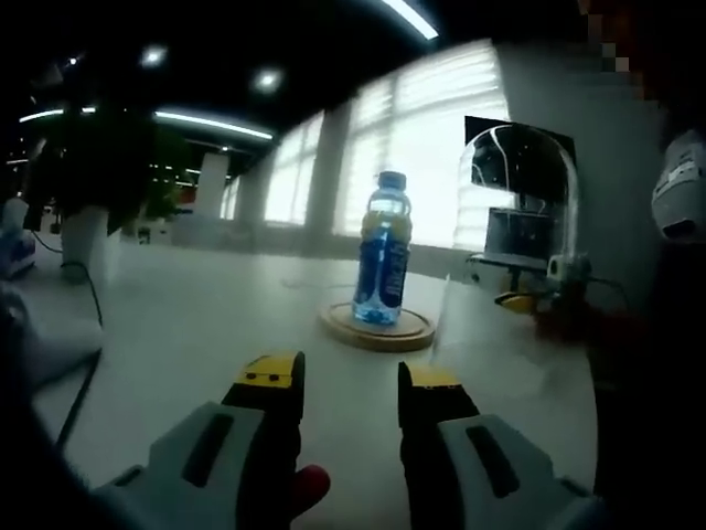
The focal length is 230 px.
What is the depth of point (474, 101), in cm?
135.0
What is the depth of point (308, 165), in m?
3.261
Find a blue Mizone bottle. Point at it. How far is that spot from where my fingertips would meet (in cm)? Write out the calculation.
Where the fingertips would meet: at (353, 346), depth ≈ 12.4 cm
Blue Mizone bottle: at (386, 231), depth ≈ 29.8 cm
Ahead = object depth − fingertip depth = 29.8 − 12.4 = 17.4 cm
Right of the fingertips ≈ 3.9 cm
Down from the fingertips ≈ -8.2 cm
Distance = √(ahead² + right² + down²) = √(17.4² + 3.9² + (-8.2)²) = 19.6 cm
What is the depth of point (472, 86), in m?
1.343
